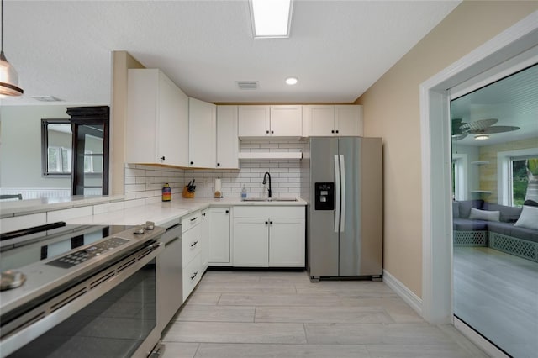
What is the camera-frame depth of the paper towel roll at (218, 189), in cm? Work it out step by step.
Edge pixels: (217, 177), (217, 198)
Actual size across the line of sight ≈ 31.6 cm
Size in the image = 198 - 177 = 21 px
Focal length ≈ 220 px
Distance from the camera = focal length × actual size / size in the image = 220 × 31.6 / 21 = 331.0 cm
